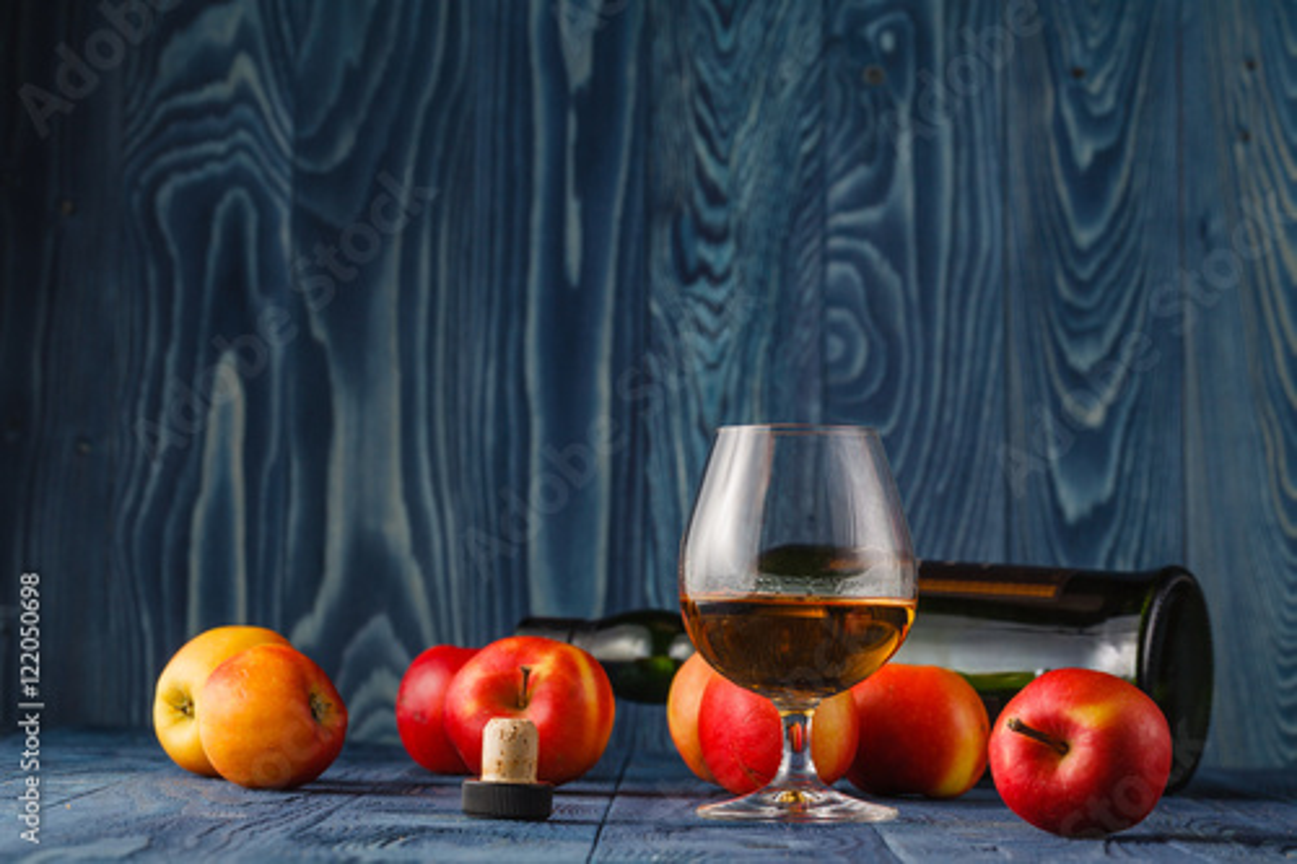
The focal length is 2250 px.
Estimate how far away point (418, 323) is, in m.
1.125
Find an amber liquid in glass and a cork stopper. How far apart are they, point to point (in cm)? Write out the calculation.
Amber liquid in glass: at (797, 642), depth ≈ 75.9 cm
Cork stopper: at (509, 774), depth ≈ 77.6 cm
Difference across the image ≈ 10.9 cm
Depth difference = 77.6 − 75.9 = 1.7 cm
Straight-line distance = √(difference across the image² + depth difference²) = √(10.9² + 1.7²) = 11.0 cm
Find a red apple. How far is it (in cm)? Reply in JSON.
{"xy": [1080, 753], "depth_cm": 75.3}
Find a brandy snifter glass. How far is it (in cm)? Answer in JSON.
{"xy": [800, 587], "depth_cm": 75.6}
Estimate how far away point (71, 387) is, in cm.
113.2
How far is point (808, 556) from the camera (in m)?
0.755
